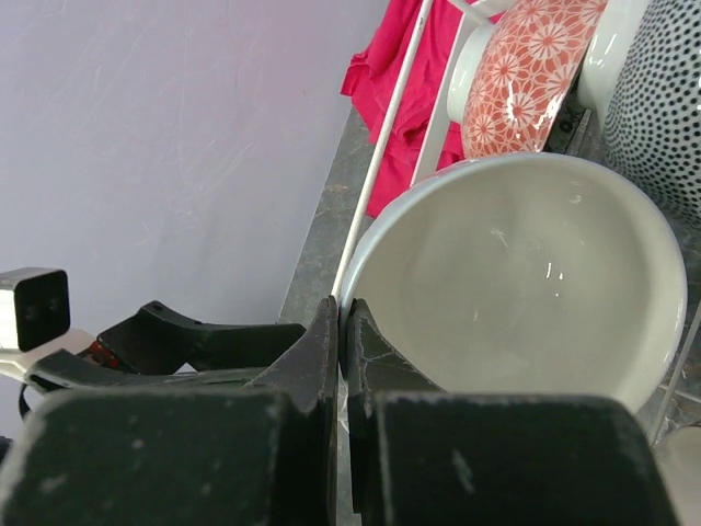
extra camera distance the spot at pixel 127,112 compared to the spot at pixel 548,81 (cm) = 38.9
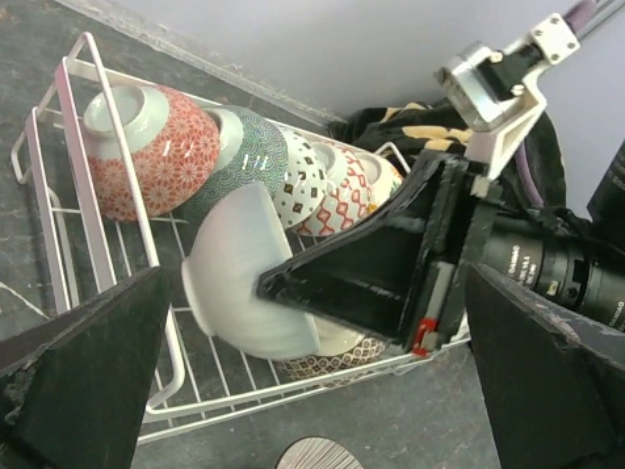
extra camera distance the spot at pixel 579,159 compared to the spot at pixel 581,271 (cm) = 58.6
